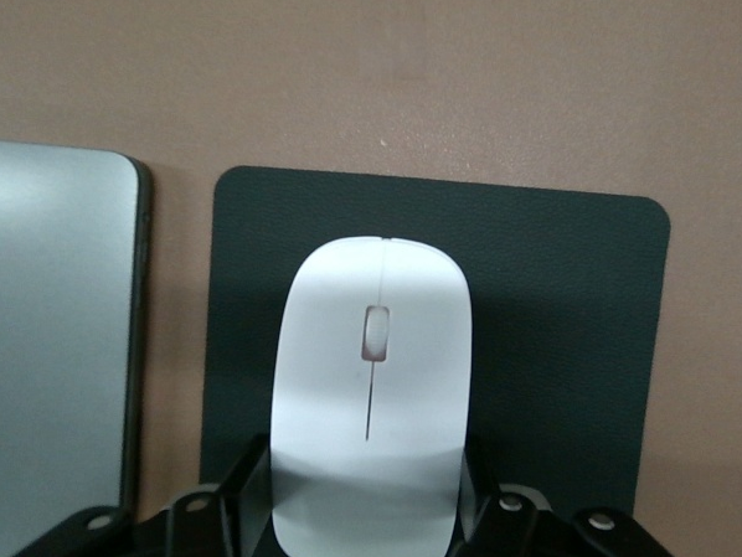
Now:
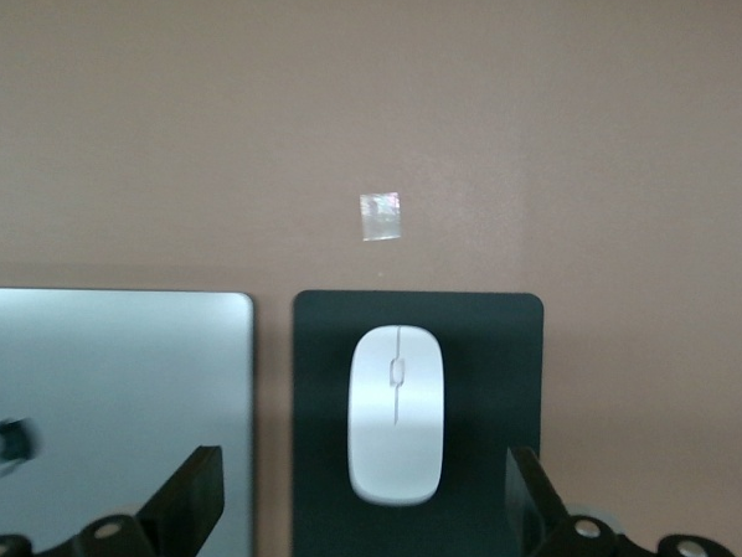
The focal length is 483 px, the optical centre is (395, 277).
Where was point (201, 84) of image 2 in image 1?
out of view
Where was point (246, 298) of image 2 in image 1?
[138, 169]
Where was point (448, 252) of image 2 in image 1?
[512, 114]
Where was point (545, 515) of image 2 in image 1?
on the gripper
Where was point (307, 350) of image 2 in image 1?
[242, 272]
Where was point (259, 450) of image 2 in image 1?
[150, 440]
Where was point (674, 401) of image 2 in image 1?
out of view
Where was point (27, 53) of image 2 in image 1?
out of view
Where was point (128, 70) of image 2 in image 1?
out of view
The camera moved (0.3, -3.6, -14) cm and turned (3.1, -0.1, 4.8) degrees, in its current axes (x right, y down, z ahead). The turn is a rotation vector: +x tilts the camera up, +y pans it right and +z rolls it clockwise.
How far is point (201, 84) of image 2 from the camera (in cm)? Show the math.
In image 1: out of view, so can't triangulate
Estimated depth ≈ 31.6 cm
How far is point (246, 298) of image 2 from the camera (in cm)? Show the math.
In image 1: (138, 169)
Lens distortion: small
Without the rotation = (138, 169) rotated by (-3.1, 0.1, -4.8) degrees = (135, 218)
Disparity in x = 135 - 246 = -111 px
Pixels from centre = 135 - 395 = -260 px
Depth = (focal length × move right - pixels from centre × move ahead) / disparity = (483 × 0.3 - (-260) × (-14)) / (-111) = (144.9 - 3640) / (-111) = -3495.1 / (-111) = 31.5 cm
